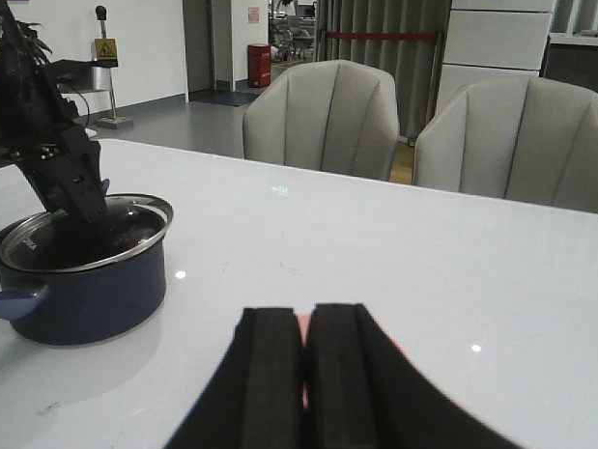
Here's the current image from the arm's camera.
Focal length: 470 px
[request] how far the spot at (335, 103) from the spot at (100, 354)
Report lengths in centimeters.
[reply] 114.0
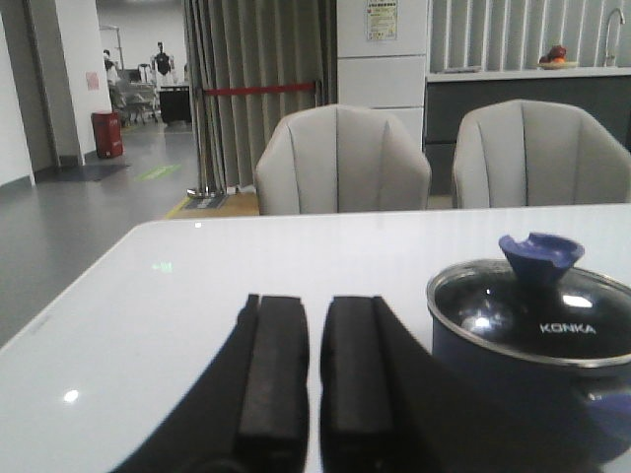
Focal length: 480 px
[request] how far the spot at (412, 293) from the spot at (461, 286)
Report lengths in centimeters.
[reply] 20.4
